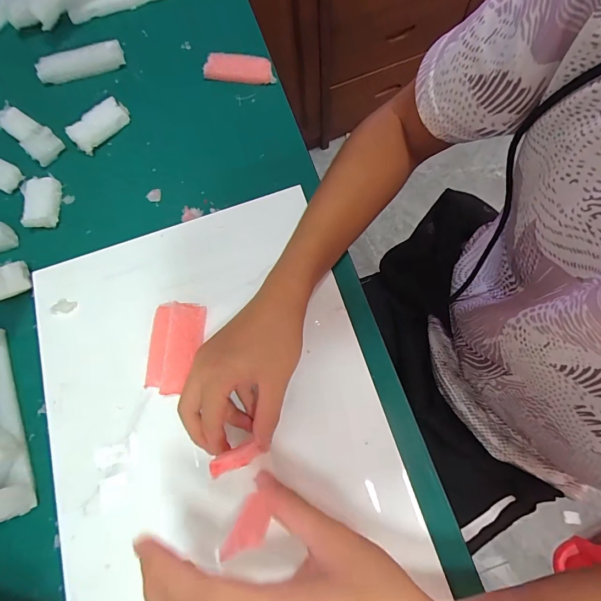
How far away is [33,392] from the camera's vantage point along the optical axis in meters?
0.358

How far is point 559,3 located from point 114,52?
0.456 meters

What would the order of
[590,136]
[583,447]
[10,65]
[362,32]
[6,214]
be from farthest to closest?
[362,32], [10,65], [6,214], [583,447], [590,136]

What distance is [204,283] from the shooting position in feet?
1.218

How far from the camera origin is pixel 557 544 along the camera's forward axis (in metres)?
0.892

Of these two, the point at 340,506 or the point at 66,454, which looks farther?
the point at 66,454

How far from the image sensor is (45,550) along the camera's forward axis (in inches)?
12.44

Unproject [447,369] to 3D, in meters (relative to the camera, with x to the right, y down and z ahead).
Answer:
(0.176, 0.082, 0.439)

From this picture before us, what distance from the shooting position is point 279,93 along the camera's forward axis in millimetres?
422

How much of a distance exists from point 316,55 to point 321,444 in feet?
3.059

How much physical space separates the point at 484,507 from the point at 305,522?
0.333 metres

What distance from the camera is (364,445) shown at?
31.7cm

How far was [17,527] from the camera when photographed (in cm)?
32.0

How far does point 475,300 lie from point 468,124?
0.166m

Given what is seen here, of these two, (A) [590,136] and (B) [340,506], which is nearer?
(A) [590,136]

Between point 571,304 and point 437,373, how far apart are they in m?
0.236

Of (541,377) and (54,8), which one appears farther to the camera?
(54,8)

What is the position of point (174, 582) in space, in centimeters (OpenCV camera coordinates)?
(-6.2, 13.9, 18.0)

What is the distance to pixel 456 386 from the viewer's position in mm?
435

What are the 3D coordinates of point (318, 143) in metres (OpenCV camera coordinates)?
(0.063, -0.536, 1.251)

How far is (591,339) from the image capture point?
22.1 centimetres

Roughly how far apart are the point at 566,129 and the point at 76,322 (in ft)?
1.409

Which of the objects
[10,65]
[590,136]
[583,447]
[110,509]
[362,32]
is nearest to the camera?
[590,136]
